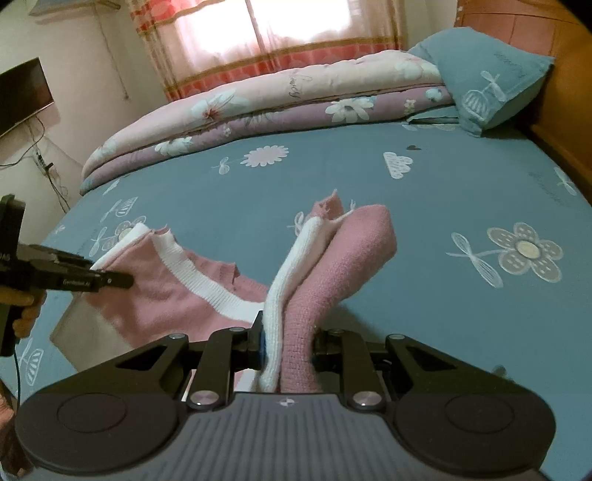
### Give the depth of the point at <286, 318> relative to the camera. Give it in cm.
I'd say 10.3 cm.

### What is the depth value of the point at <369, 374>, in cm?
Looks like 6.6 cm.

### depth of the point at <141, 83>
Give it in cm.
206.0 cm.

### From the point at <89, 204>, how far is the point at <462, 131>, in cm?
Approximately 147.6 cm.

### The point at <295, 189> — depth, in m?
About 0.611 m from the camera.

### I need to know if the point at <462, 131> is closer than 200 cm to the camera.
yes

